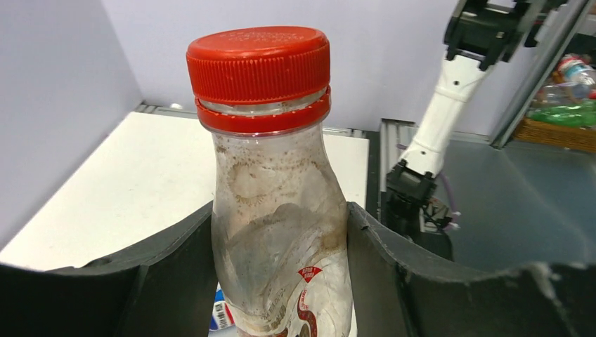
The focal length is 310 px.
Looking at this photo, what's the depth of the short reddish-label bottle at (281, 253)?
Options: 5.8 cm | 10.0 cm | 3.4 cm
-> 10.0 cm
Measure the straight-line distance from the short reddish-label bottle at (281, 253) to the surface at (248, 20).
Options: 108.4 cm | 74.2 cm | 158.4 cm
-> 74.2 cm
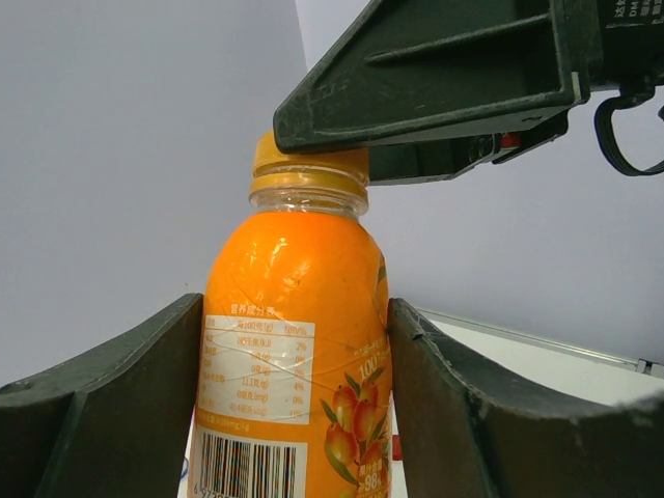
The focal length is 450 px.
Looking at this photo, what's the depth of the surface at (178, 177)?
Options: 180.3 cm | 278.8 cm | 116.7 cm | 75.5 cm
-> 75.5 cm
Measure the straight-line distance from the surface at (178, 177) to the squat orange bottle at (289, 280).
Options: 44.7 cm | 28.7 cm | 69.7 cm | 18.4 cm
-> 69.7 cm
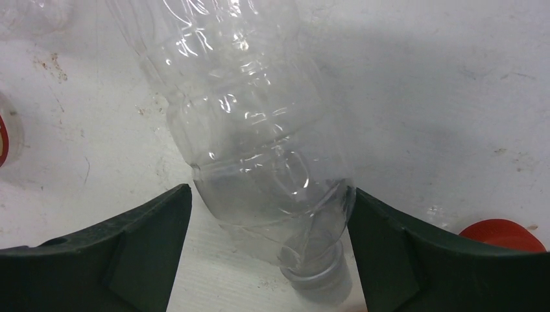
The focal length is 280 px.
Looking at this photo, what's the depth of the red cap at (502, 234)?
Options: 26.6 cm | 7.4 cm | 3.9 cm | 14.0 cm
-> 14.0 cm
Measure the straight-line distance from the surface at (192, 26) to the red cap at (502, 234).
Options: 2.0 cm | 8.9 cm | 18.6 cm | 4.3 cm
-> 18.6 cm
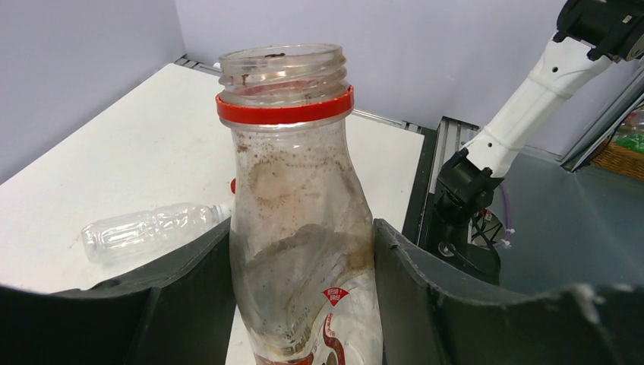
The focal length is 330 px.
Looking at this photo, what's the depth of the surface at (52, 252)?
Options: 50.9 cm | 11.3 cm | 23.9 cm
-> 50.9 cm
Measure the straight-line distance from the surface at (124, 195) to the surface at (424, 265).
Options: 122.5 cm | 63.0 cm
-> 63.0 cm
